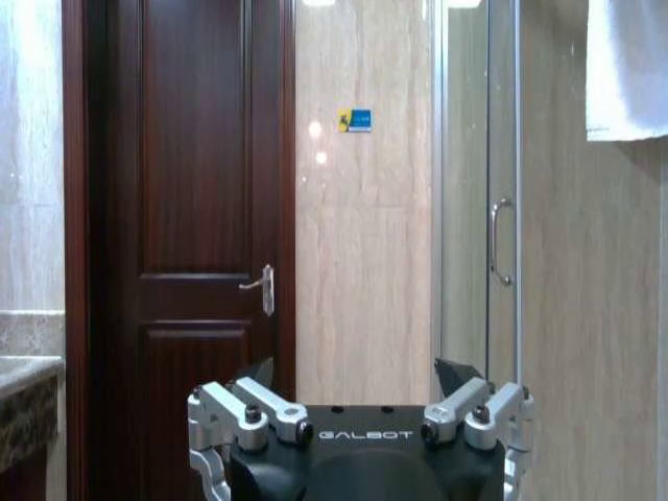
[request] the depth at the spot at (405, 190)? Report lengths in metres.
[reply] Approx. 1.3 m.
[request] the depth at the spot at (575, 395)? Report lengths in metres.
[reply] Approx. 1.3 m.
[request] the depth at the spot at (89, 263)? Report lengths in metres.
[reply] Approx. 1.2 m.
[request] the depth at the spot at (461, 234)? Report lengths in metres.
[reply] Approx. 1.2 m.
